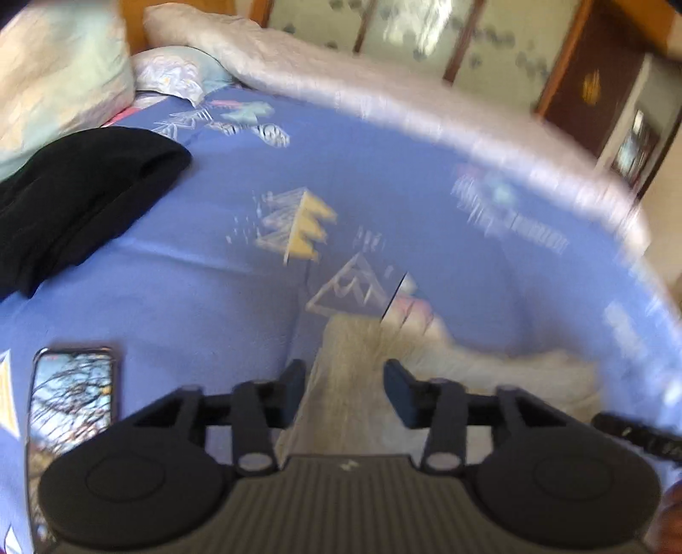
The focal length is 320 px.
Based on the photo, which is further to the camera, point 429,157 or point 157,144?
point 429,157

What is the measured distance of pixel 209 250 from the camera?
27.2 cm

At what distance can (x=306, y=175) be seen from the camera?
1.358 feet

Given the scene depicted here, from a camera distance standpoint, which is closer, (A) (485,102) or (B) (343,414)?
(B) (343,414)

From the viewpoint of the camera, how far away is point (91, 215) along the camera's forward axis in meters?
0.220

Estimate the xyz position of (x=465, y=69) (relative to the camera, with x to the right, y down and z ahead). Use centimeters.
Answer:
(72.7, -138.1, 150.8)

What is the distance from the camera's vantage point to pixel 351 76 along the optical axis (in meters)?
0.814

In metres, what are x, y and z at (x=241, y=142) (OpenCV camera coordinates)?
(-0.167, -0.238, 0.444)

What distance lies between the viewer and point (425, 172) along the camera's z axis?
21.75 inches

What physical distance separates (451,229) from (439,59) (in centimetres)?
176.3

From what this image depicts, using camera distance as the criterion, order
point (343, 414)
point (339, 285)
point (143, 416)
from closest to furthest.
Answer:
point (143, 416) < point (343, 414) < point (339, 285)

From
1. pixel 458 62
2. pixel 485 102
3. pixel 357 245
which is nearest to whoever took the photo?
pixel 357 245

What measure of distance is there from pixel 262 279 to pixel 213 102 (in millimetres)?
554

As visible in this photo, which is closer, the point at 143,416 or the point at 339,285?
the point at 143,416

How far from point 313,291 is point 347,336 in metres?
0.060

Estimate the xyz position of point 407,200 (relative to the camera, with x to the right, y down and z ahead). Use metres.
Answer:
(0.087, -0.134, 0.445)

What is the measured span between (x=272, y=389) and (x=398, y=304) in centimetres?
20.7

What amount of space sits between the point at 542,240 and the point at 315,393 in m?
0.541

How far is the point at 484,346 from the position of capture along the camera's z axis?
0.283 m

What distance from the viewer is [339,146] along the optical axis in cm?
52.3

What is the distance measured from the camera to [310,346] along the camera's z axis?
0.234 metres

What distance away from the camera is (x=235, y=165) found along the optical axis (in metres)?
0.389

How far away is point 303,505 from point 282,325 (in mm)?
197
